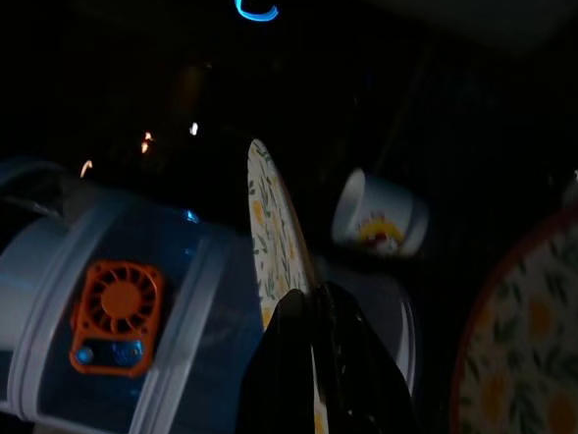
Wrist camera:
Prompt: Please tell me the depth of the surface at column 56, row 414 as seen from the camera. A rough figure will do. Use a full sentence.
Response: The camera sees the surface at column 56, row 414 at a depth of 298 mm.

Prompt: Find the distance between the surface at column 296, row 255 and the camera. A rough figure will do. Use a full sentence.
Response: The camera sees the surface at column 296, row 255 at a depth of 115 mm.

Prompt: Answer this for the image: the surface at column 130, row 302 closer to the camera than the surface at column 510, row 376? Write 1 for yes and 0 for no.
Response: 0

